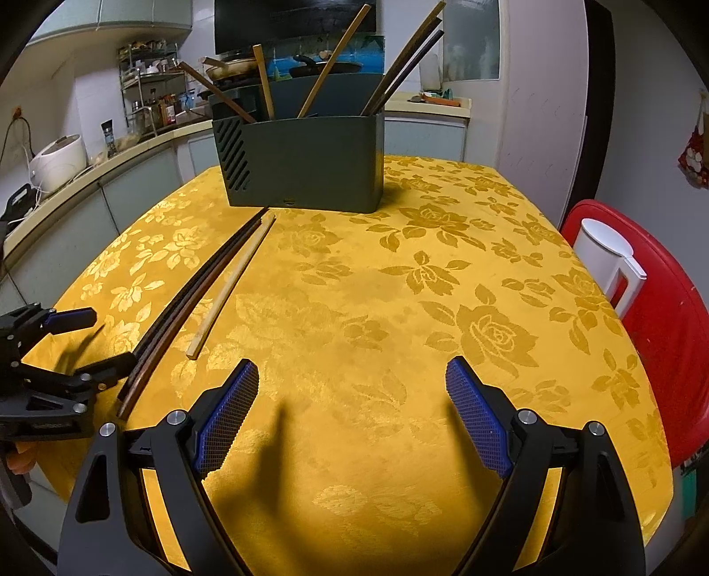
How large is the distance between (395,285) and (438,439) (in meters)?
0.122

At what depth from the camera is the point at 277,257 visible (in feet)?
0.802

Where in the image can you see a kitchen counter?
(89,177)

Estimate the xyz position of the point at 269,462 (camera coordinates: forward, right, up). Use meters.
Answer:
(0.112, -0.041, -0.086)

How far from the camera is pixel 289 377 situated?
0.152 m

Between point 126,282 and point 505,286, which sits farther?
point 126,282

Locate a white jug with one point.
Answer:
(607, 266)

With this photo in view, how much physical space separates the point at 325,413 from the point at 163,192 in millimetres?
1174

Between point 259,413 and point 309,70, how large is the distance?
1.151 meters

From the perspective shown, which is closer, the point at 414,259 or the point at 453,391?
the point at 453,391

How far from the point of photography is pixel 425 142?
86.8cm

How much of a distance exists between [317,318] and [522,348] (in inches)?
5.73

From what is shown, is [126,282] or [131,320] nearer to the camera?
[131,320]

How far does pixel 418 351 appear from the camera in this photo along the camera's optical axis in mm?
164

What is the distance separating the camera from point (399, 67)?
0.595 feet

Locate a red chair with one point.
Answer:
(656, 319)

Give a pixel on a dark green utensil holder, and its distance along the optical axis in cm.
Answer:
(306, 164), 28.2 cm

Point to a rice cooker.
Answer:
(58, 160)

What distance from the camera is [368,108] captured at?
0.757ft

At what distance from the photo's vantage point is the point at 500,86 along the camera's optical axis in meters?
0.510

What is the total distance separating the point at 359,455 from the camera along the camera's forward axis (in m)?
0.116

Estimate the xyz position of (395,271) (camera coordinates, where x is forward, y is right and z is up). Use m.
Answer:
(0.224, 0.036, 0.016)
